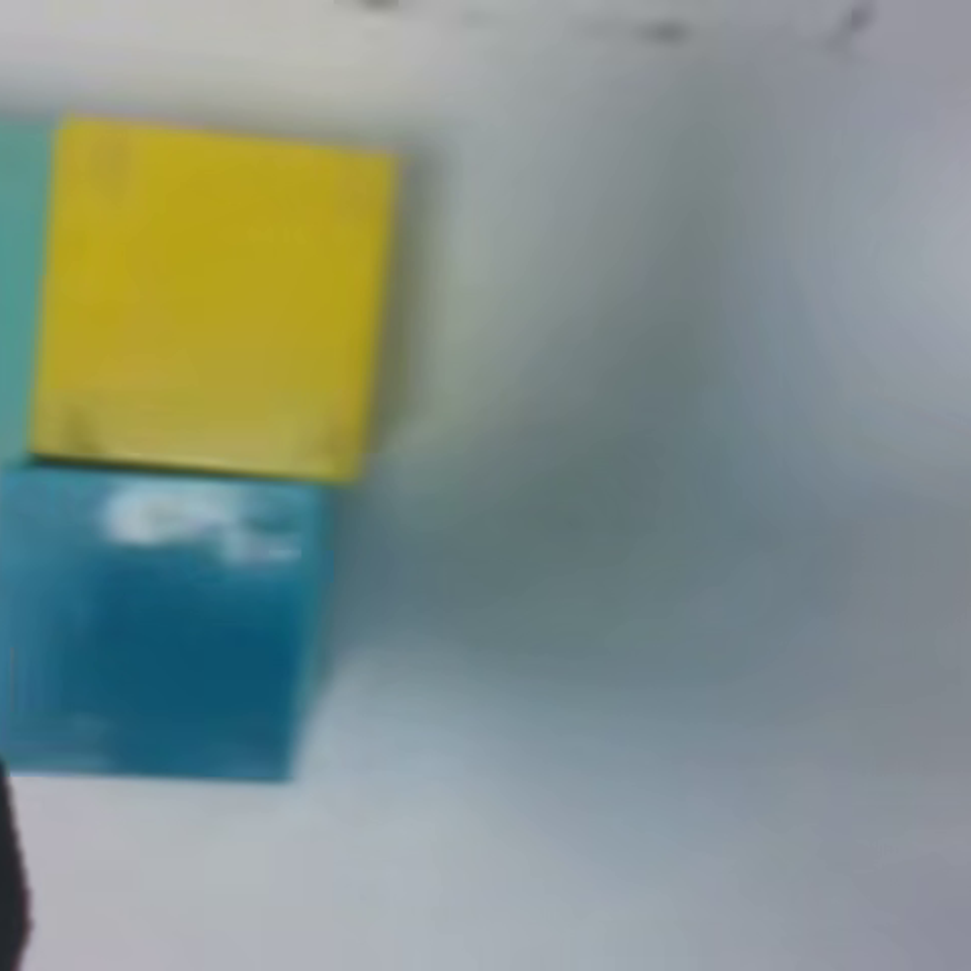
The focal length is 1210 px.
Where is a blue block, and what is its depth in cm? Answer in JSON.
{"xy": [92, 587], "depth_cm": 14.9}
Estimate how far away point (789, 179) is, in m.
0.180
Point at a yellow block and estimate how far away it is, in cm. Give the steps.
Location: (213, 282)
Opposite edges: (45, 286), (378, 314)
Size in the image = √((378 − 45)² + (314 − 286)²) = 334 px
Actual size ≈ 4.0 cm
Depth = focal length × actual size ÷ size in the image = 1210 × 4.0 ÷ 334 = 14.5 cm
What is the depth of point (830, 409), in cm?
18.3
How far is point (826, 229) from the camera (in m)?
0.181
